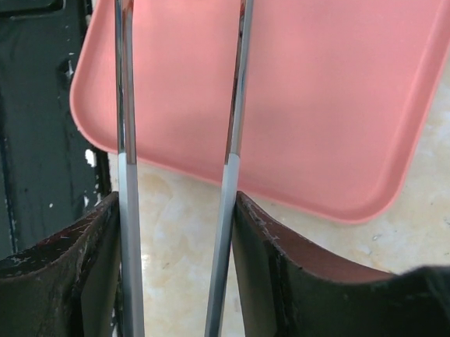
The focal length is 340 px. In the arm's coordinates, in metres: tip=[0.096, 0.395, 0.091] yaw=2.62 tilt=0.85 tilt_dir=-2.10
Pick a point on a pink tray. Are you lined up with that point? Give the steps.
Pink tray: pixel (325, 80)
Where the gripper would land, going straight down: (178, 181)
Offset right in the image: about 0.095 m
Offset up in the image: about 0.069 m
Image right, in the arm's axes = (cos(yaw), sin(yaw)) = (cos(2.62), sin(2.62)) = (-0.867, 0.498)
Image up, in the arm's axes = (-sin(yaw), cos(yaw)) = (-0.498, -0.867)
Move = offset right * image right + offset up * image up = 0.095 * (-0.867, 0.498) + 0.069 * (-0.498, -0.867) = (-0.117, -0.013) m
Goal = tip + move = (0.096, 0.395) + (-0.117, -0.013) = (-0.021, 0.382) m
Distance to move = sqrt((-0.117)^2 + (-0.013)^2) = 0.118 m
Lined up (within 0.02 m)? 0.118 >= 0.02, so no
